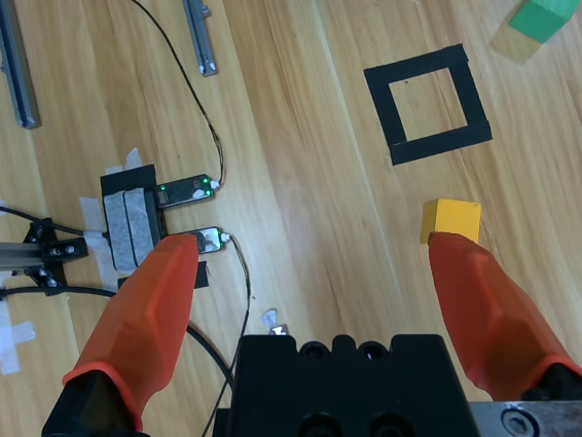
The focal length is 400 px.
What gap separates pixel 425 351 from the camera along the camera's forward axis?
0.078 metres

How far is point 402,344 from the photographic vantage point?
0.080 metres

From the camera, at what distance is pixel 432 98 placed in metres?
0.399

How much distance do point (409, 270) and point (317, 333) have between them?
0.352 feet

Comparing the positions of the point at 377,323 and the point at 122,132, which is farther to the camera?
the point at 122,132

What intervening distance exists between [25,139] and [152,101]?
13.6 cm

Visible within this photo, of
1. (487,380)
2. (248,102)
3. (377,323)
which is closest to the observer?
(487,380)

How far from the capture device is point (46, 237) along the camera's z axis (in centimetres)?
39.4

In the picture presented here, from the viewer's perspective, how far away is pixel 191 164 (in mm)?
403

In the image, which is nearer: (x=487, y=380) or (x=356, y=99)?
(x=487, y=380)

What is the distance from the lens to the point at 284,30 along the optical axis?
411mm

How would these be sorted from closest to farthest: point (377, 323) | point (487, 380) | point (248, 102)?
point (487, 380), point (377, 323), point (248, 102)

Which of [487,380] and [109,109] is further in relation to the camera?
[109,109]

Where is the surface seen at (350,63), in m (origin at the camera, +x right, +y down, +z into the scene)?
(0.060, -0.156, 0.405)

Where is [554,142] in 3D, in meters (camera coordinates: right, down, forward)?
(0.259, -0.075, 0.389)

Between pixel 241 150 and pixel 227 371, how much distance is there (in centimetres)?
21.4

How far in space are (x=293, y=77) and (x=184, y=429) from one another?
1.179 ft

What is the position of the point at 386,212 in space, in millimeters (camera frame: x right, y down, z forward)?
(93, -6, 391)

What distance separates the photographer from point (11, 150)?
0.412 m

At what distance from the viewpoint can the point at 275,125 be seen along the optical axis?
403 mm

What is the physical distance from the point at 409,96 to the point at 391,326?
0.744 feet

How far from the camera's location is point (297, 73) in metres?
0.407

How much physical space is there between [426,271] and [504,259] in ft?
0.250
